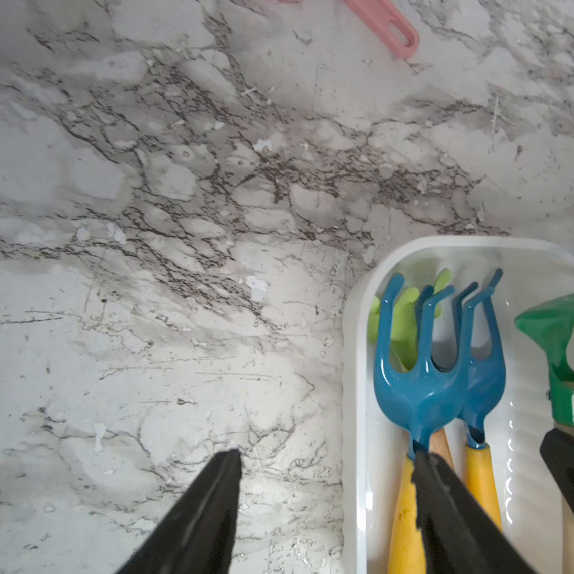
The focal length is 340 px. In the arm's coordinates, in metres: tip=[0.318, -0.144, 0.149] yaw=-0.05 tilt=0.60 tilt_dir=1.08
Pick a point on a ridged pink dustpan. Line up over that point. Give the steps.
Ridged pink dustpan: pixel (390, 27)
Going straight down, the gripper lands at: (267, 371)
Offset right in the image ≈ 0.087 m
Offset up in the image ≈ 0.233 m
Image right, in the arm's axes = (cos(yaw), sin(yaw)) = (cos(-0.05), sin(-0.05)) = (0.999, -0.050)
Image up, in the arm's axes = (-sin(yaw), cos(yaw)) = (0.050, 0.999)
Move = offset right · image right + offset up · image up = 0.087 · (0.999, -0.050) + 0.233 · (0.050, 0.999) = (0.099, 0.228) m
Target = tip + move = (0.318, -0.144) + (0.099, 0.228) = (0.417, 0.084) m
Distance to move = √(0.099² + 0.228²) = 0.249 m
Lined up already (within 0.02 m)? 0.249 ≥ 0.02, so no
